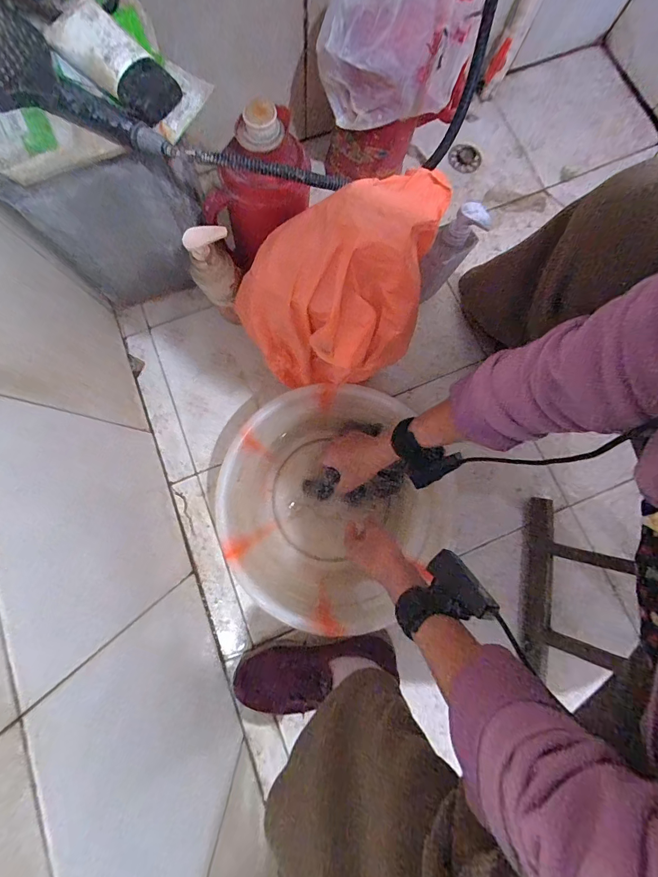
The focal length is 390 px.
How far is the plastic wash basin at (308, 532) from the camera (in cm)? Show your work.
Edges: (339, 385), (339, 636)
Physical size ≈ 40.3 cm
Apparent size = 636 − 385 = 251 px
Distance = focal length × physical size ÷ apparent size = 390 × 40.3 ÷ 251 = 62.6 cm
